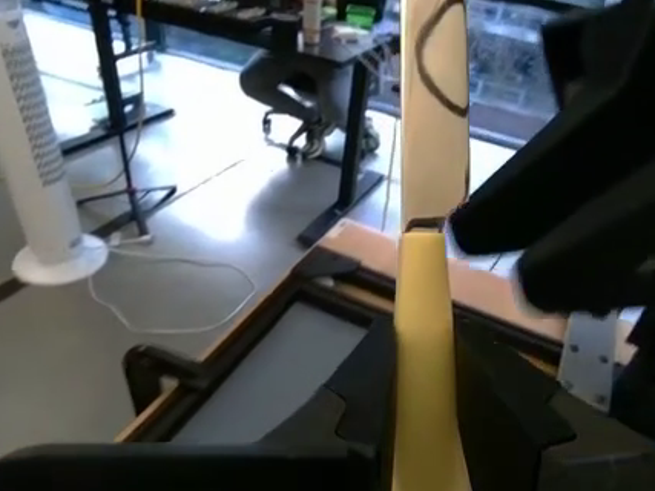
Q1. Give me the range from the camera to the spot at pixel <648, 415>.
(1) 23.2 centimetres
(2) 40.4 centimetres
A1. (2)

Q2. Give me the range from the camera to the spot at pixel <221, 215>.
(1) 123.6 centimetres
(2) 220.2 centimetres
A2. (2)

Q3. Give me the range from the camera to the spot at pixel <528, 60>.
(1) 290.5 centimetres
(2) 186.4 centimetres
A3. (1)

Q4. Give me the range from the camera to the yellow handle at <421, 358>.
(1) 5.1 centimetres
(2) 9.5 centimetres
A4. (2)

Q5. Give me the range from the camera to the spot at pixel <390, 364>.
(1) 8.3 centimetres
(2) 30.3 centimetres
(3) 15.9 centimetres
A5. (1)

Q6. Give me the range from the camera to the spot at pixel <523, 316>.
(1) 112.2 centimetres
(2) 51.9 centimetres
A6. (2)

